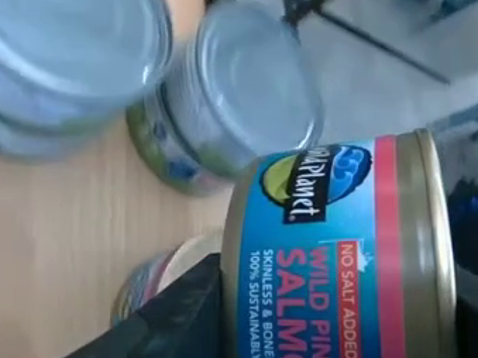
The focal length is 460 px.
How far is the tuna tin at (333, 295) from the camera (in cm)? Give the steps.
True size ~ 4.1 cm
Endpoints: (225, 298), (455, 292)
Size in the image = sqrt((455 - 225)**2 + (298 - 292)**2) = 230 px
Depth = focal length * true size / size in the image = 460 * 4.1 / 230 = 8.2 cm
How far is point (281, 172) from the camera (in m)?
0.098
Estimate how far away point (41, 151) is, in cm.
19.5
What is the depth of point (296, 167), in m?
0.098
